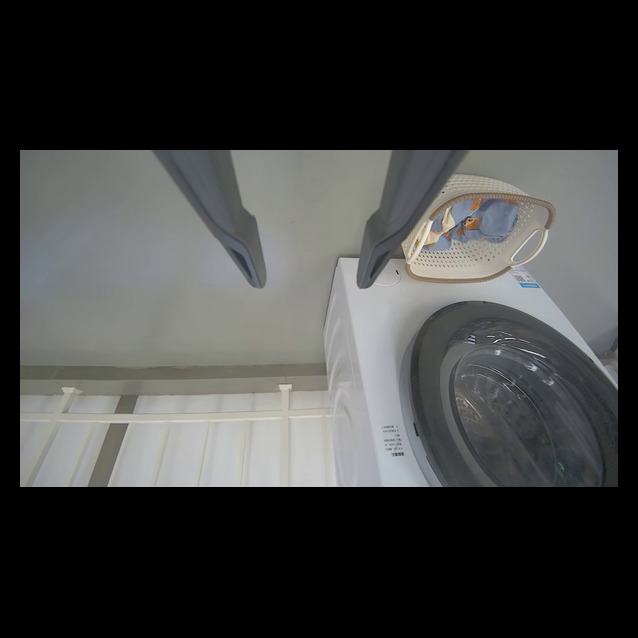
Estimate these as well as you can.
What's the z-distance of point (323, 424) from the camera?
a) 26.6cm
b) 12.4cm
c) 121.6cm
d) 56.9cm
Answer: c
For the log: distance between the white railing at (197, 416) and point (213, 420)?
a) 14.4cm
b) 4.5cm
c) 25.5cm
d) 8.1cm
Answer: d
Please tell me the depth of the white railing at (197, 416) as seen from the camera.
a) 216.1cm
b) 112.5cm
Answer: b
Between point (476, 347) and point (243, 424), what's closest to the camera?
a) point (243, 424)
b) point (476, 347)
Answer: b
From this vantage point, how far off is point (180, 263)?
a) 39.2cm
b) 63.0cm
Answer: b
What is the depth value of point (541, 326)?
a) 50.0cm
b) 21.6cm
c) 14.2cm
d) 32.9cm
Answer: a
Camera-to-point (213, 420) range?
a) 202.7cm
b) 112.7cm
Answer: b
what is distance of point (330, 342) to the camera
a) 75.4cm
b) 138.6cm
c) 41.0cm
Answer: a
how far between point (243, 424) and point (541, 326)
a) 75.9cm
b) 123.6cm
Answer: b
